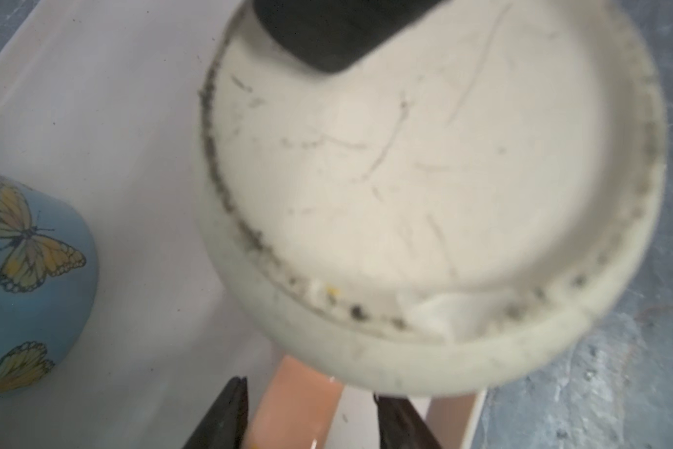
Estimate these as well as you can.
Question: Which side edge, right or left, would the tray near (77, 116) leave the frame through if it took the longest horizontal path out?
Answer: right

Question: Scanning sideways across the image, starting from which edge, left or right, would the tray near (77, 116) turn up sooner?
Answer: left

